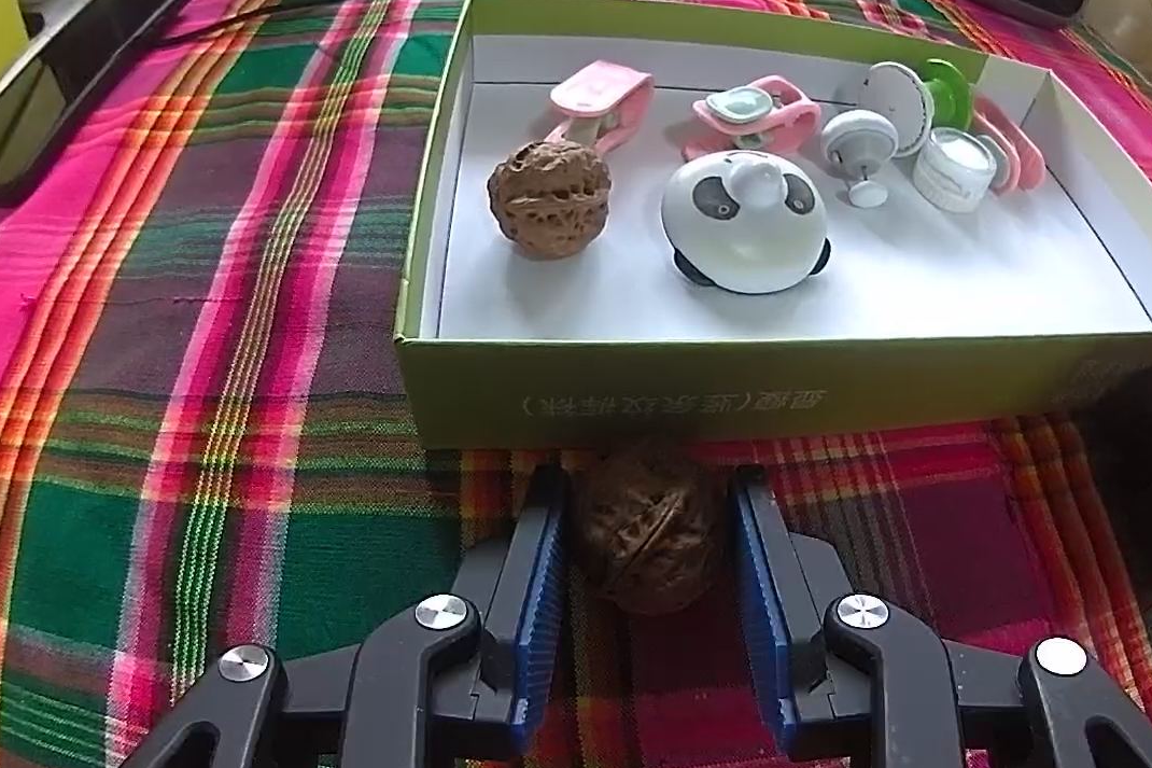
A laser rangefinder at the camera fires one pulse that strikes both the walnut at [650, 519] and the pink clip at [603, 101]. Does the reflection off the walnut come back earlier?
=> Yes.
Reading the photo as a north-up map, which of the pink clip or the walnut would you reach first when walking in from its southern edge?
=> The walnut.
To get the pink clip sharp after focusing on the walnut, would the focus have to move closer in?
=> No.
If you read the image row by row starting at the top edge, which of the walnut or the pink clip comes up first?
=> The pink clip.
